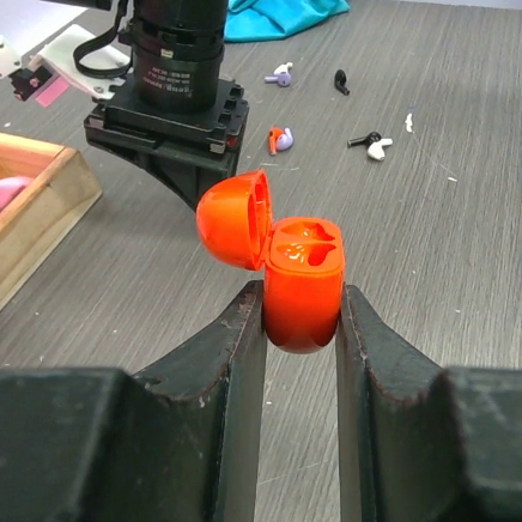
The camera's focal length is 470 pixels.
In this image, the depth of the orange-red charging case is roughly 12 cm.
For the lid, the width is 2 cm.
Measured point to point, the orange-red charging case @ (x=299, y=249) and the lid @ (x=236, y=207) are 2 cm apart.
